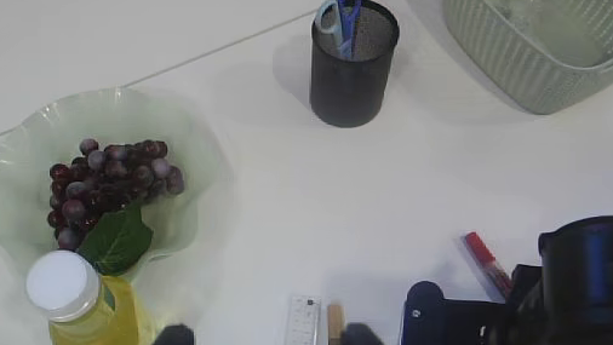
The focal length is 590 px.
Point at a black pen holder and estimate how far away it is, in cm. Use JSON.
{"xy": [353, 65], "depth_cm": 55.4}
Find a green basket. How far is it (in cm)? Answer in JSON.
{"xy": [544, 11], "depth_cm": 67.3}
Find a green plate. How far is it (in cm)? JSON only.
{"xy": [12, 170], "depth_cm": 59.0}
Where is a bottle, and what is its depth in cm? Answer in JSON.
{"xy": [85, 320], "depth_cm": 37.4}
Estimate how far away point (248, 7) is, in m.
0.73
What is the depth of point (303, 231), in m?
0.59
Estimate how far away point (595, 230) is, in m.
0.29
